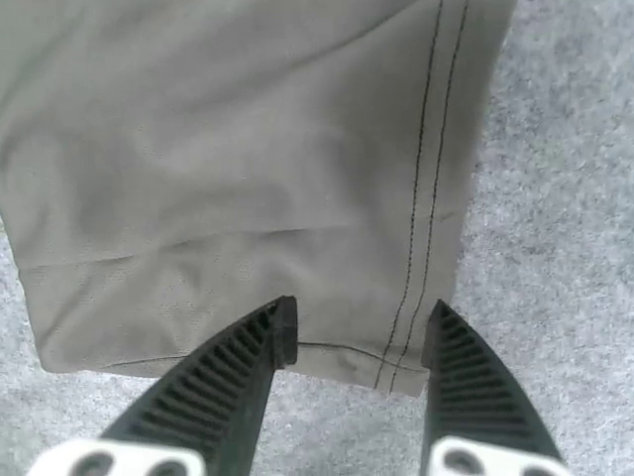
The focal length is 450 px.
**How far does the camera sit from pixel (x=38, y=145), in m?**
0.169 meters

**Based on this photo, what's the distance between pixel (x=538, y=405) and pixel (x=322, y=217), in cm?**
14.1 centimeters

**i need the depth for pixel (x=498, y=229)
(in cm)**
18.6 centimeters

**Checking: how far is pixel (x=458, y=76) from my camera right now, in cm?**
16.1 centimeters

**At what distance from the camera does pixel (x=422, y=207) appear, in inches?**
7.0 inches

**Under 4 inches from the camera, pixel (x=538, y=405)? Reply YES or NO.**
NO

